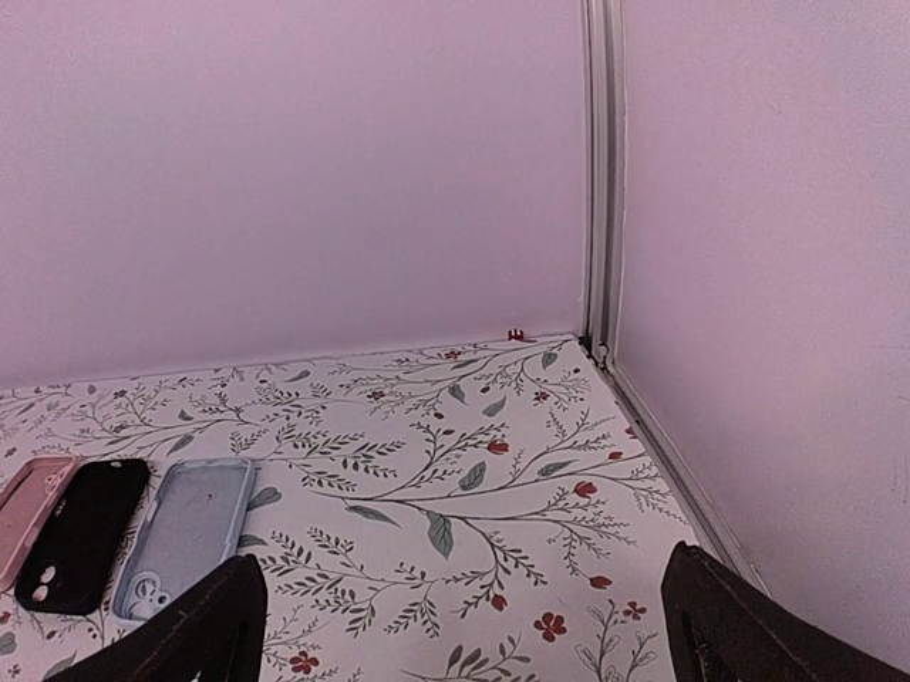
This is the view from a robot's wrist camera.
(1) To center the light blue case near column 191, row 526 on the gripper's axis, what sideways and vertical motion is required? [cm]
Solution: To line the gripper up with the light blue case near column 191, row 526 in its own frame, it should move 18.3 centimeters to the left and 14.9 centimeters down.
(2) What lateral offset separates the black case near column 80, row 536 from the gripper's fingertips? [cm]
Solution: For the fingers to line up with the black case near column 80, row 536, the hand should shift 27.4 centimeters to the left.
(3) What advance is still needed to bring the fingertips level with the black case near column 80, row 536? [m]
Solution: Looking down the gripper's axis, the fingertips are behind the black case near column 80, row 536 by 0.110 meters.
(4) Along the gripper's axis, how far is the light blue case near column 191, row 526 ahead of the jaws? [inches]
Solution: Only counting the approach direction, the light blue case near column 191, row 526 is forward of the fingertip plane by 5.4 inches.
